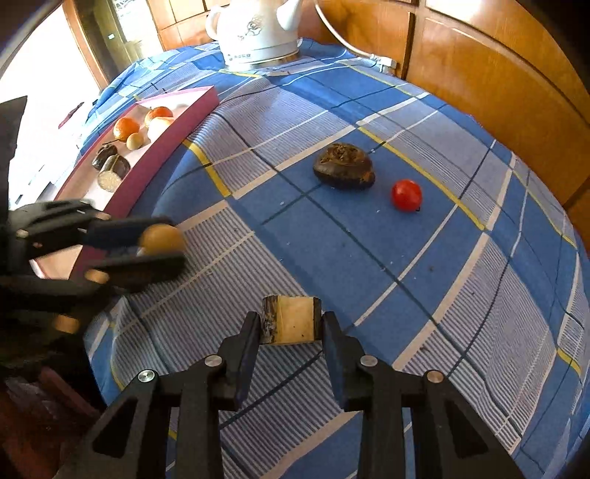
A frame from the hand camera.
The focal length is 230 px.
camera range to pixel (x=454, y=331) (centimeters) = 12.4
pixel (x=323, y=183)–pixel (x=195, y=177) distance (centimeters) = 10.8
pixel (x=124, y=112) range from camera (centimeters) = 24.9
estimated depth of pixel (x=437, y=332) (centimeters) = 12.6
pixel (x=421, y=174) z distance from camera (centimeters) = 18.0
